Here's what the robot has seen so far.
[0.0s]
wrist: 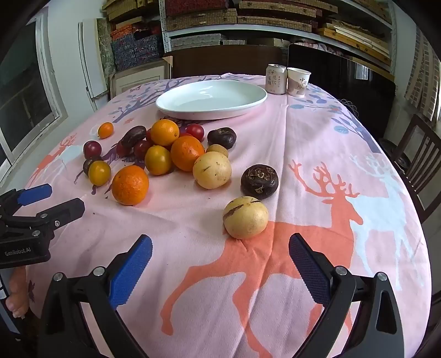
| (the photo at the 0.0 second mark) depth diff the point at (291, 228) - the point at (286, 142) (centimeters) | -10 |
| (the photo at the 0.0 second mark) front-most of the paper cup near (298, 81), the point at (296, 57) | paper cup near (298, 81) |
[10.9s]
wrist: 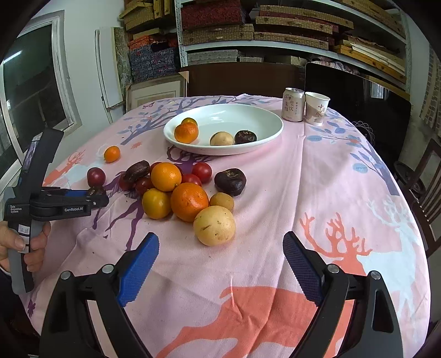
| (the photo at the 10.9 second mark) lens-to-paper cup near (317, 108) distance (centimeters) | 36 |
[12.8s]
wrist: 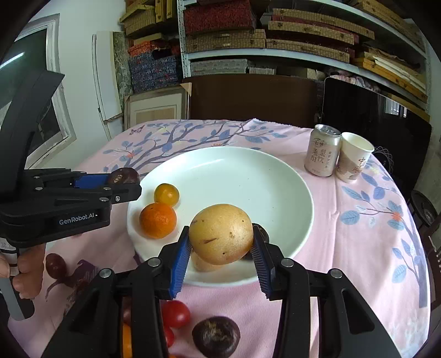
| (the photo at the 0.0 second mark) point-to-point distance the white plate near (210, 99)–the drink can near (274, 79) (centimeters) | 20 |
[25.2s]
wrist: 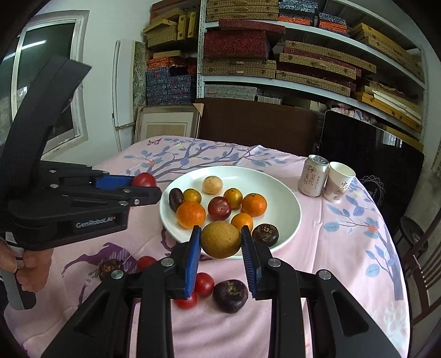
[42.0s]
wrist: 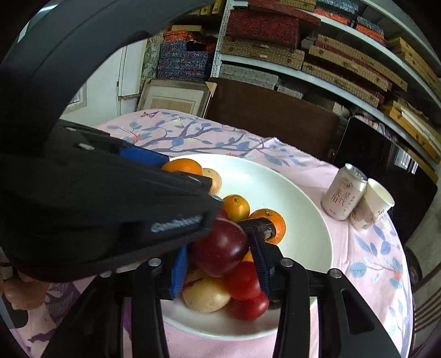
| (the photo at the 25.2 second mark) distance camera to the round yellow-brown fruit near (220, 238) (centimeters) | 11 |
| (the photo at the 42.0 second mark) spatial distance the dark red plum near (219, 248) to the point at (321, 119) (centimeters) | 102 |
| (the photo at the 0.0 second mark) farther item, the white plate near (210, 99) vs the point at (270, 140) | white plate near (210, 99) |
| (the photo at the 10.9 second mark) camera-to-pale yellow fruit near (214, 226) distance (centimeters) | 16 |
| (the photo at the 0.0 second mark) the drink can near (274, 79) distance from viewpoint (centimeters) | 40 |
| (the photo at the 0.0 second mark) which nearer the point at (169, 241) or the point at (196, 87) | point at (169, 241) |
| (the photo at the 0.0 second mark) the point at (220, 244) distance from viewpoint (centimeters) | 15 |
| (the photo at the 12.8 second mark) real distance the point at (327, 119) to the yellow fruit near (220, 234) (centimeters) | 101 |
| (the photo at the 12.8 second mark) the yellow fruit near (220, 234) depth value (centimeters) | 10 |
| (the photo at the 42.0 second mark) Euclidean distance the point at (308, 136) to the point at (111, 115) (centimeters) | 146 |
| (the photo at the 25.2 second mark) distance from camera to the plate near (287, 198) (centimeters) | 33 |
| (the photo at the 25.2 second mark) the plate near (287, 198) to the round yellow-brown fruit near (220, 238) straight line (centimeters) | 25 |
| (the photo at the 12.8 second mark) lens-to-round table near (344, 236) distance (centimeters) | 19 |
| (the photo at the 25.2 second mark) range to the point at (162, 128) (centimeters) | 128 |
